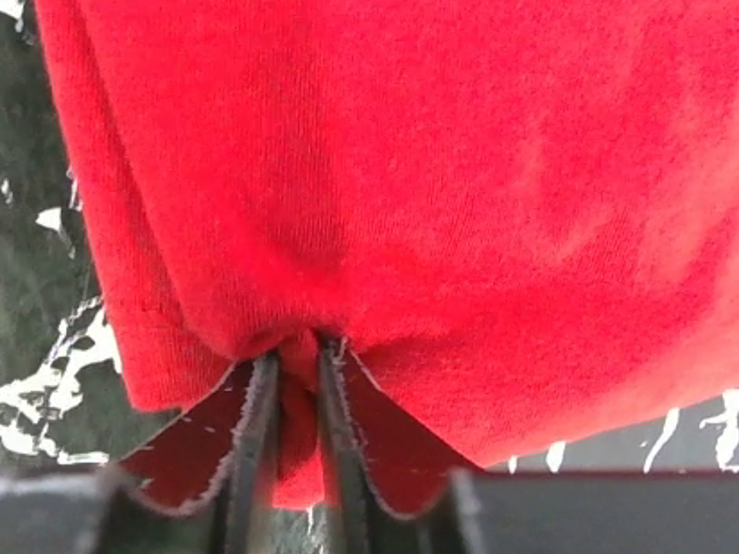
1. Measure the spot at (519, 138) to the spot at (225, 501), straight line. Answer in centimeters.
Around 9.8 cm, point to point.
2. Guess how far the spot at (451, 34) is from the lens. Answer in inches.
Its depth is about 5.1 in.
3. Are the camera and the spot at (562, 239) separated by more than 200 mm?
No
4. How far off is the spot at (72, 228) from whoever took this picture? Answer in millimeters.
The depth is 130 mm.
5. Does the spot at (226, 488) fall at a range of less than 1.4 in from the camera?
No
